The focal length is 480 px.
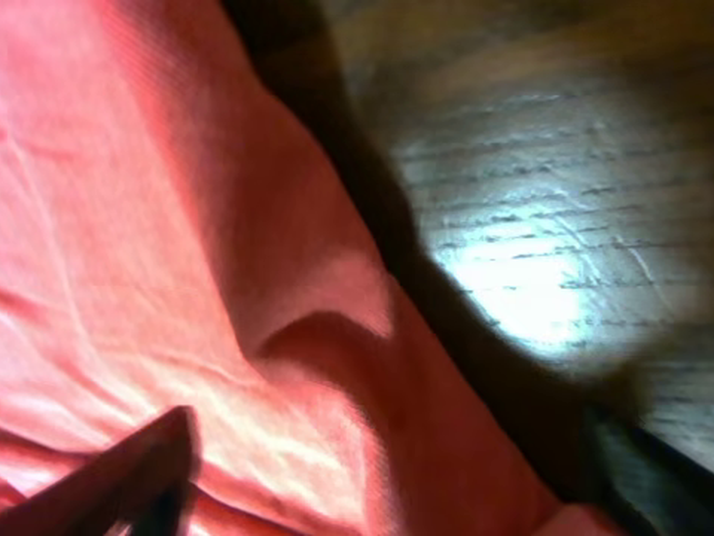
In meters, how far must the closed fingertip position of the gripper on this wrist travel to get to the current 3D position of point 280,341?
0.03

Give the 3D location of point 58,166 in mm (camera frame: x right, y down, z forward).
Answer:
(-74, -25, 124)

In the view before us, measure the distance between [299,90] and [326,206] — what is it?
0.02 metres

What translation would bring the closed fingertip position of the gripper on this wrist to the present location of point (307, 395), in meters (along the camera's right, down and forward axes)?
(-0.015, -0.009, 0.002)

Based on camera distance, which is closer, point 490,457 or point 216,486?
point 490,457

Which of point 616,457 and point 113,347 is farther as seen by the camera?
point 113,347

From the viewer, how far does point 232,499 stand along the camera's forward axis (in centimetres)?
17.2

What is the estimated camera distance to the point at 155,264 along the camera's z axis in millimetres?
126

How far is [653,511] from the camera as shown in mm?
66

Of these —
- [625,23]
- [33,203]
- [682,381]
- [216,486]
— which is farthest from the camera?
[216,486]

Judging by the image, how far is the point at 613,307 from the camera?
81mm

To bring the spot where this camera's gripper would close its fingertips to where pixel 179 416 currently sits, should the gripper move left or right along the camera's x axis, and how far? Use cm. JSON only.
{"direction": "left", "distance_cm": 3.8}

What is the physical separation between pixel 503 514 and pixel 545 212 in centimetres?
6.5

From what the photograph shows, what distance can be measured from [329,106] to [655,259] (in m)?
0.06

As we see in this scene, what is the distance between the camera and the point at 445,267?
0.09 metres

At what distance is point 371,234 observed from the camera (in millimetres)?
97

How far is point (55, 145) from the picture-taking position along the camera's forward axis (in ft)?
0.39

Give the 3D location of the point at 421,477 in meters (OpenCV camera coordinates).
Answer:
(0.013, 0.040, 0.093)

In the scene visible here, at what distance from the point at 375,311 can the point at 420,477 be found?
33 mm

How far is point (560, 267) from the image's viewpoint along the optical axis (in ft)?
0.27

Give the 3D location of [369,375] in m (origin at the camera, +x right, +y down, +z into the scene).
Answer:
(0.003, 0.020, 0.092)

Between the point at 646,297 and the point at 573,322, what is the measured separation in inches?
0.52

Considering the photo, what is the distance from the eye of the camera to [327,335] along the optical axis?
9.3 cm

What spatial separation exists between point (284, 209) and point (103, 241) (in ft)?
0.23

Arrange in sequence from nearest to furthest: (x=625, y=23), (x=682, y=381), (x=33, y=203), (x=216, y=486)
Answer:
(x=625, y=23), (x=682, y=381), (x=33, y=203), (x=216, y=486)

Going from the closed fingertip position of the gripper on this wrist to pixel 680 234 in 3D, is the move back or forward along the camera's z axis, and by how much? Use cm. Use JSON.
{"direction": "back", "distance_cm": 2.5}

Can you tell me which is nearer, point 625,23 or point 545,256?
point 625,23
